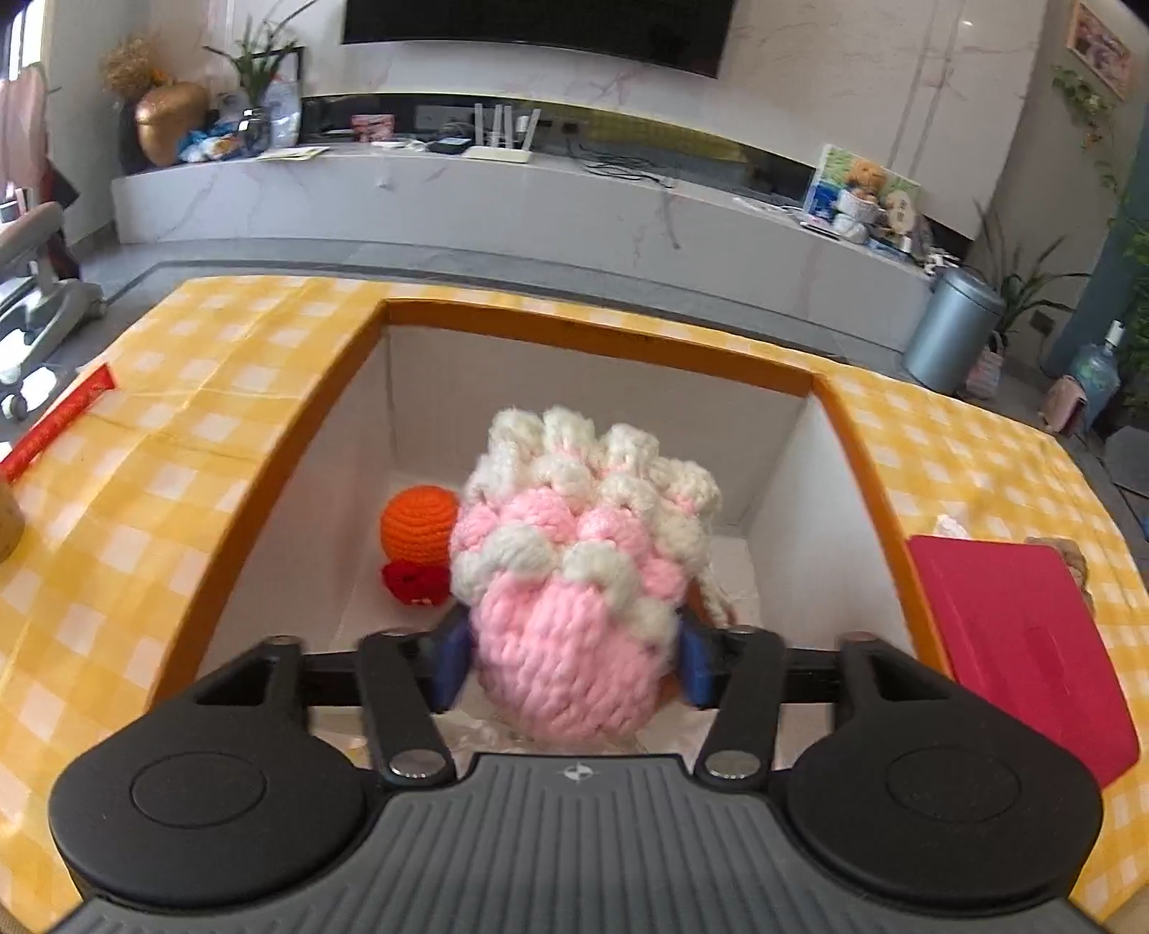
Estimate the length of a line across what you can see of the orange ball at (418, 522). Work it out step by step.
Actual size ≈ 3.5 cm
Opposite edges: (413, 562), (423, 485)
Apparent size = √((423 - 413)² + (562 - 485)²) = 78 px
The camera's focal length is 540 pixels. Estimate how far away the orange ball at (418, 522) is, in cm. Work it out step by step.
Depth = focal length · actual size / apparent size = 540 · 3.5 / 78 = 24.2 cm
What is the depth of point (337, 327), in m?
0.406
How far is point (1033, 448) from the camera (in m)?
0.498
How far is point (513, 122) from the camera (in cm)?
138.2
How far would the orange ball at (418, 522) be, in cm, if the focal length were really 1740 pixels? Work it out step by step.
Depth = focal length · actual size / apparent size = 1740 · 3.5 / 78 = 78.1 cm
